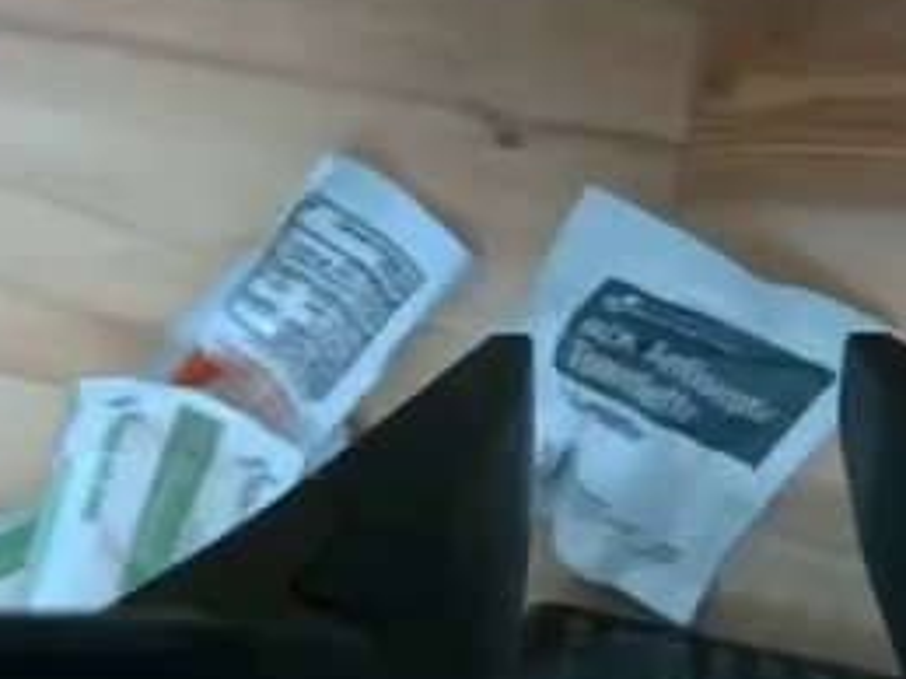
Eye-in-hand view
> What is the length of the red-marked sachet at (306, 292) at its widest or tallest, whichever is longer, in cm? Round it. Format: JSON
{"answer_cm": 4}
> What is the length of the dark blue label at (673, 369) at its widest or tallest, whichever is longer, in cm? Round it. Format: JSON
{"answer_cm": 3}
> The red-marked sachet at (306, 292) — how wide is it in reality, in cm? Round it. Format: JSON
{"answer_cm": 3}
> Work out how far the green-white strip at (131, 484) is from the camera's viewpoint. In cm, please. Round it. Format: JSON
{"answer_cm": 17}
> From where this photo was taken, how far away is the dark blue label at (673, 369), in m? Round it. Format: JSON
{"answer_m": 0.16}
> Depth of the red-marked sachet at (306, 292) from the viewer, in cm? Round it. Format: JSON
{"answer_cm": 16}
